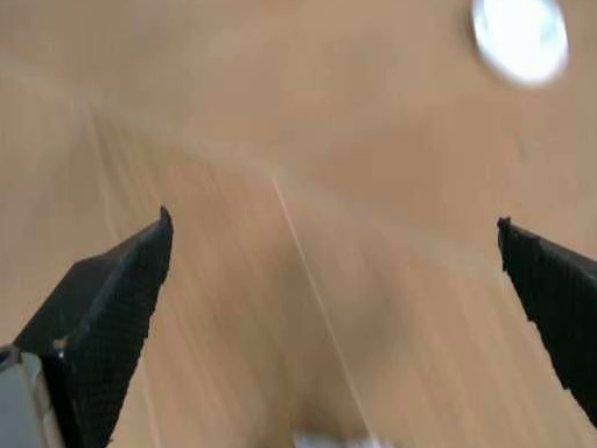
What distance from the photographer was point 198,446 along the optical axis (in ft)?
0.876

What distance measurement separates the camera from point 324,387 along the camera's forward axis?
0.925 ft

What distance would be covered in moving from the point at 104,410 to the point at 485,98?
1.274 ft

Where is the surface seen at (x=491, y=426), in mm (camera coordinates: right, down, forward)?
(141, 111, 276)

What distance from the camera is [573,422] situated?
0.911 ft

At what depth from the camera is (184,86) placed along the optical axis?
1.210ft

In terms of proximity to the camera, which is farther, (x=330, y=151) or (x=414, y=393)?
(x=330, y=151)

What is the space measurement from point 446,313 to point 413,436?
3.03 inches

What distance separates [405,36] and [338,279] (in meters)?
0.215

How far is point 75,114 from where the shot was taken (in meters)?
0.356

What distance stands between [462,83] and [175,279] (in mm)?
307

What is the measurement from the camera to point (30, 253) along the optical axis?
1.018ft

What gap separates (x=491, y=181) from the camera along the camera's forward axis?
0.342 m

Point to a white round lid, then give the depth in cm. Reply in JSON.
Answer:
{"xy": [519, 27], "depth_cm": 38.8}

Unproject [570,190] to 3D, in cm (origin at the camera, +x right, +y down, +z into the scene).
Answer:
(24.6, -2.2, 34.1)

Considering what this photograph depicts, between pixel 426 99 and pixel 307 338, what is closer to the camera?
pixel 307 338

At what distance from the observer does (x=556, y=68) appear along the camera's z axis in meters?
0.378

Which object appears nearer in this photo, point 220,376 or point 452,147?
point 220,376
